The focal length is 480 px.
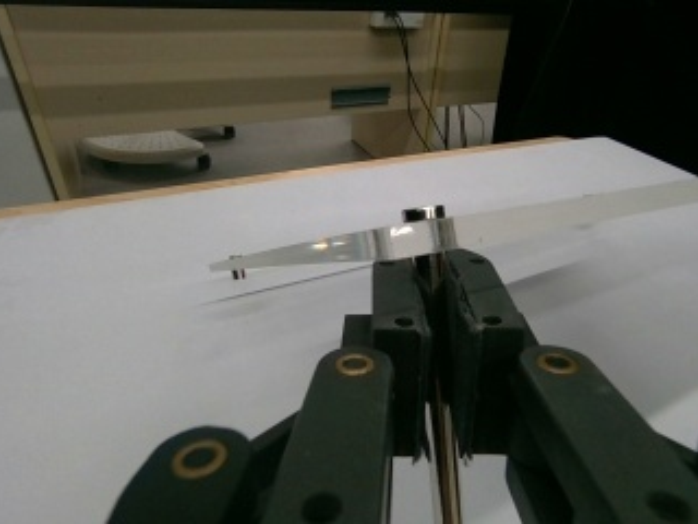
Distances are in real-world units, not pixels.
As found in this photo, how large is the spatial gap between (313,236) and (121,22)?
43.47 inches

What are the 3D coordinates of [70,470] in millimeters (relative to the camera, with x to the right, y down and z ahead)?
(-119, 89, 209)

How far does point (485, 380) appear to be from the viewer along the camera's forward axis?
77mm

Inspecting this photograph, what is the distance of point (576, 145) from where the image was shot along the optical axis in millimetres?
574

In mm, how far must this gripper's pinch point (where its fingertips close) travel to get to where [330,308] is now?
193

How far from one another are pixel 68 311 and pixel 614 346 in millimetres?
332

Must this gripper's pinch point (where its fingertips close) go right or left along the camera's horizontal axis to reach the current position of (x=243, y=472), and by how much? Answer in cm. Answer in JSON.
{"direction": "left", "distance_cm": 2.9}

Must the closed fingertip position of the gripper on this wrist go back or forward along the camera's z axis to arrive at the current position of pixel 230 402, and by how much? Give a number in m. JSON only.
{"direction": "forward", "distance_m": 0.128}

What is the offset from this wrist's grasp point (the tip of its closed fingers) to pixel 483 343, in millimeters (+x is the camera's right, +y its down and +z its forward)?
(5, 6, -36)

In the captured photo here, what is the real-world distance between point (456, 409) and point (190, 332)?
0.739 feet

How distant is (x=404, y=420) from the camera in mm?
81

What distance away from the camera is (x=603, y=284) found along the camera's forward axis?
0.333 metres

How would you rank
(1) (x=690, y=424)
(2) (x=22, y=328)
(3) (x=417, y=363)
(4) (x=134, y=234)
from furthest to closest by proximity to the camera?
1. (4) (x=134, y=234)
2. (2) (x=22, y=328)
3. (1) (x=690, y=424)
4. (3) (x=417, y=363)

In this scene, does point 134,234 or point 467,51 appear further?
point 467,51

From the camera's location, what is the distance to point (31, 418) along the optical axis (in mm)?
231

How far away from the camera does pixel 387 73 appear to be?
4.915 feet

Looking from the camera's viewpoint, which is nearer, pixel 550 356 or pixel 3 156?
pixel 550 356

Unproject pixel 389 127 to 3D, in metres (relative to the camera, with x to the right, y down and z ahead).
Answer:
(0.157, -0.514, 1.809)

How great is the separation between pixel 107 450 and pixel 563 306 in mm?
275

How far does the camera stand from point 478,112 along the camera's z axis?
1814 mm

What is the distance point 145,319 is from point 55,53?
1.157 meters

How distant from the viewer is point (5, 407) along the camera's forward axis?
0.775ft

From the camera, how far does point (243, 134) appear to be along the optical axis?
215.6cm

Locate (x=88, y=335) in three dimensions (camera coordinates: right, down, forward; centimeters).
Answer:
(-14.7, 4.1, 27.7)

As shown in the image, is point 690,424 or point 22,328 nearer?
point 690,424

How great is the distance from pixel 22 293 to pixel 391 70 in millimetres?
1389

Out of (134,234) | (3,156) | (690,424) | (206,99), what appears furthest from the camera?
(206,99)
